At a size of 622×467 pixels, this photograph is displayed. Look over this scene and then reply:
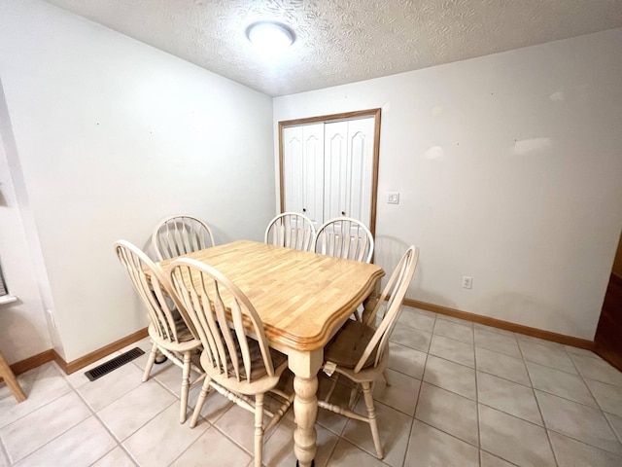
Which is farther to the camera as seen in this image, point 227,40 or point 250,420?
point 227,40

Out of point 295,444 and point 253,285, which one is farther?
point 253,285

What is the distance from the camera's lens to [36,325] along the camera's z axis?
1.65 meters

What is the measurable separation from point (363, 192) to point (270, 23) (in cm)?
159

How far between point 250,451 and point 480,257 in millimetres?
2173

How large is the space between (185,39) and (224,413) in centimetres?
241

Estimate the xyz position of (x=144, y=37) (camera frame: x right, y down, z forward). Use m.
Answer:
(-1.16, -1.36, 1.73)

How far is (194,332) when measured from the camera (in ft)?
4.00

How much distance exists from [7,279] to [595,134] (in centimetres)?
392

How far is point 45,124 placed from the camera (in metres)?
1.43

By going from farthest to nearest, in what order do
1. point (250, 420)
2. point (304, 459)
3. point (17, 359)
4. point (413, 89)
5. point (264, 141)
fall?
point (264, 141) → point (413, 89) → point (17, 359) → point (250, 420) → point (304, 459)

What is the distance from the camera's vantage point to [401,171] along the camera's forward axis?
236 centimetres

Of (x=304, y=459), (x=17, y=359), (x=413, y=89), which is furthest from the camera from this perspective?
(x=413, y=89)

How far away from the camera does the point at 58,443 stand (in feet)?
3.94

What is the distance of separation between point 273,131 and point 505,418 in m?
3.20

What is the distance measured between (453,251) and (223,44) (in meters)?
2.50

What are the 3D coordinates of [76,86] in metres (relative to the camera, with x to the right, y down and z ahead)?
(-1.43, -0.90, 1.51)

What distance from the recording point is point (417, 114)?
7.27 feet

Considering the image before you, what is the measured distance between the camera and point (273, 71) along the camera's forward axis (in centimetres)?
222

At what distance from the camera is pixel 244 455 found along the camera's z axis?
1.15 metres

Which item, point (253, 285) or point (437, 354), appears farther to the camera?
point (437, 354)

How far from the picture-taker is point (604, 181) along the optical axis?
1.70m

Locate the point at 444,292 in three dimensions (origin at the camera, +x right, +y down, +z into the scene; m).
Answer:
(1.26, 0.56, 2.35)
